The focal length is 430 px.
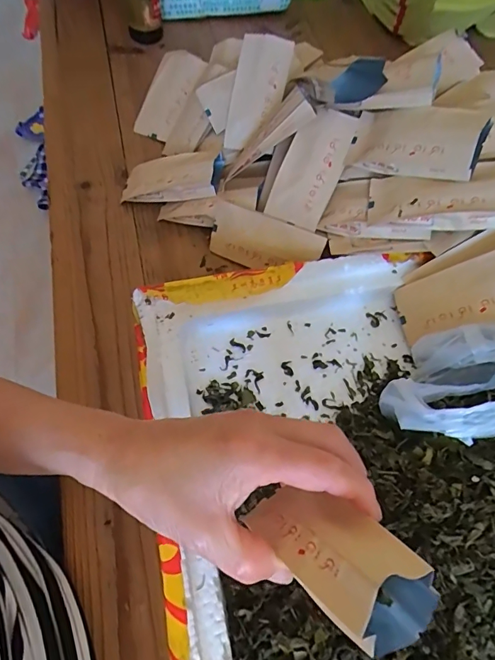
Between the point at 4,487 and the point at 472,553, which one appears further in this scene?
the point at 4,487

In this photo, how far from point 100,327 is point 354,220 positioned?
0.803 feet

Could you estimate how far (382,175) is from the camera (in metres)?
0.372

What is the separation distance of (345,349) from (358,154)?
174mm

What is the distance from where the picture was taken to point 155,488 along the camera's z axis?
0.675 ft

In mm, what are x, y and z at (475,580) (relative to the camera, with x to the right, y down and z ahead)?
(119, 131, 223)

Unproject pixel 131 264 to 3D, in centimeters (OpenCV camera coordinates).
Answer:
(-11.2, -6.4, 41.3)

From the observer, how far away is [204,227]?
1.410 feet

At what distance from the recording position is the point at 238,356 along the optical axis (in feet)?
1.153

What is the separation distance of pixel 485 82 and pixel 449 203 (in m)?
0.215

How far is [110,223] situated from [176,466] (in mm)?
304

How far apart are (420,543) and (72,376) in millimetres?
291

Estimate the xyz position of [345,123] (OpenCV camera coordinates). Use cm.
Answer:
(8.9, -18.8, 38.8)

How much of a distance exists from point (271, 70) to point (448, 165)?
207 millimetres

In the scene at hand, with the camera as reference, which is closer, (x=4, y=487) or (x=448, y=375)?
(x=448, y=375)

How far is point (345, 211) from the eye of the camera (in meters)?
0.378

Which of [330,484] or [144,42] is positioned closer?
[330,484]

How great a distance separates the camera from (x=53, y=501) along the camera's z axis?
1.171 feet

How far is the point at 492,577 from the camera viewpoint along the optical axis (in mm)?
224

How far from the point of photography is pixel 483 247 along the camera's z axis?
1.100ft

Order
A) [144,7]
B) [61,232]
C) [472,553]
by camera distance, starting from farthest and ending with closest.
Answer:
[144,7] > [61,232] > [472,553]

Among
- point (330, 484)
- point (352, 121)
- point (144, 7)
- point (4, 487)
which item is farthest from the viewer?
point (144, 7)

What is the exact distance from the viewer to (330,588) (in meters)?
0.190
